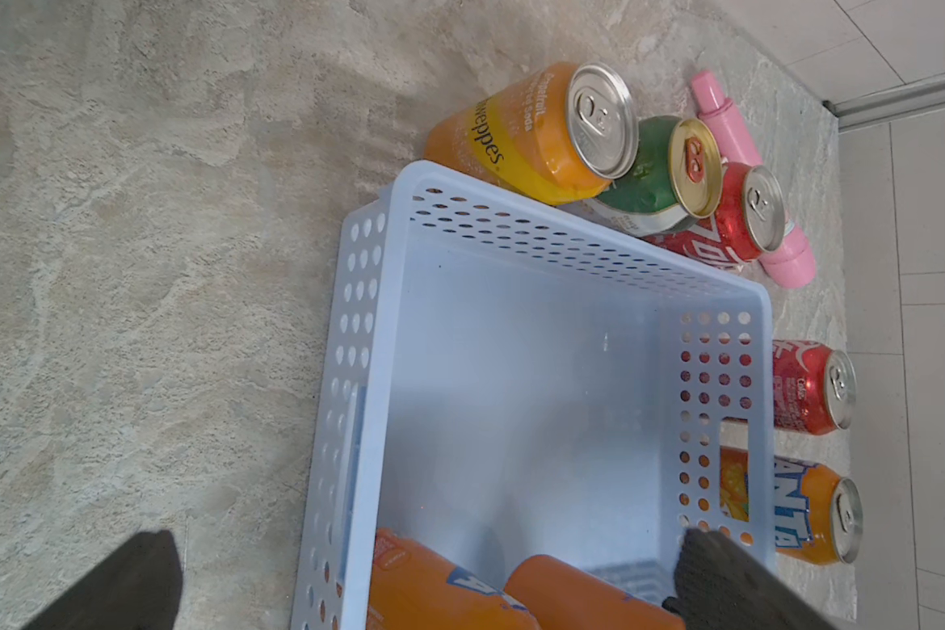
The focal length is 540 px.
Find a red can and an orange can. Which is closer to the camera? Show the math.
Red can: at (741, 233), depth ≈ 33.9 cm
Orange can: at (547, 139), depth ≈ 25.0 cm
Depths: 25.0 < 33.9
Answer: orange can
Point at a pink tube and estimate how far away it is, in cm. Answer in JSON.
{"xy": [720, 108], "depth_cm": 50.6}
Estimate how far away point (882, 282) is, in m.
0.703
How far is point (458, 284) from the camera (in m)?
0.335
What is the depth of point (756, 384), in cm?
39.3
